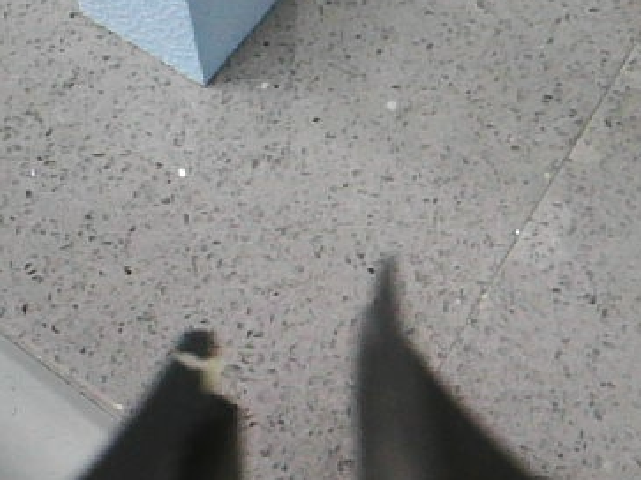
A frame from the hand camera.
(1) Please report the distance between the lens and the point at column 263, row 405. Measure in mm. No need to be exact. Number only.
Solution: 276
(2) Depth estimate for the point at column 6, row 313, please. Measure in mm. No need to be exact. Number only.
Solution: 284
(3) Find the distance between the point at column 392, row 258 and the camera. Measure in mm. No need to be exact. Number only.
Solution: 294
(4) Please verify whether the lens is less than 230 mm from the point at column 90, row 274.
Solution: No.
(5) Say the depth of the point at column 103, row 320. Measure in mm. No need to be exact. Number only.
Solution: 284
